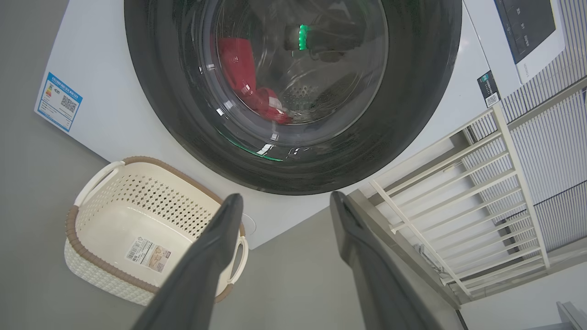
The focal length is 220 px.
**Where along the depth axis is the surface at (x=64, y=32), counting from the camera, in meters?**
about 0.327 meters

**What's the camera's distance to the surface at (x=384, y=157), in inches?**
about 15.9 inches

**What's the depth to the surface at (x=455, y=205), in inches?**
about 61.4 inches

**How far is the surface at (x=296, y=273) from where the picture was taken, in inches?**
about 31.9 inches

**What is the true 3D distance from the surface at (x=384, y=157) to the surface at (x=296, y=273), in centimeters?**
about 58.3 centimeters

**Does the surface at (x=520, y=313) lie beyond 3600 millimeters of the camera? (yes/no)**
no

